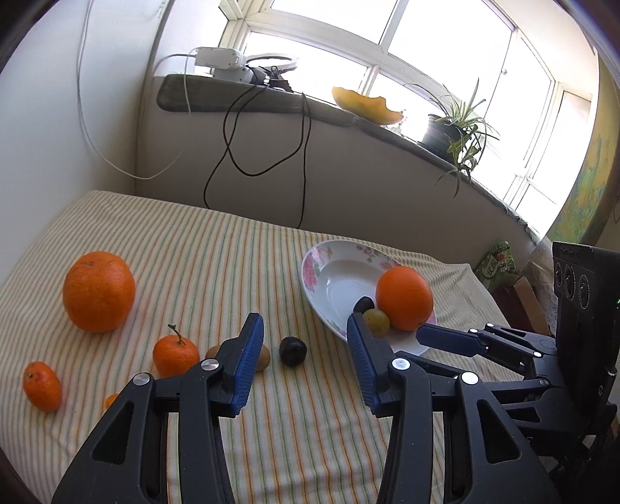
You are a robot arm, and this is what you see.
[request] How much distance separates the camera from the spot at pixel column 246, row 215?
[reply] The depth is 54.3 cm.
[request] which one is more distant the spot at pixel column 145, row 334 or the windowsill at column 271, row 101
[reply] The windowsill at column 271, row 101.
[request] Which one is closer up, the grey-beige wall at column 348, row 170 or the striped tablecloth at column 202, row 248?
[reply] Should be the striped tablecloth.
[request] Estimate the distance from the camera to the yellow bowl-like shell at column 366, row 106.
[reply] I'd estimate 41.9 cm.
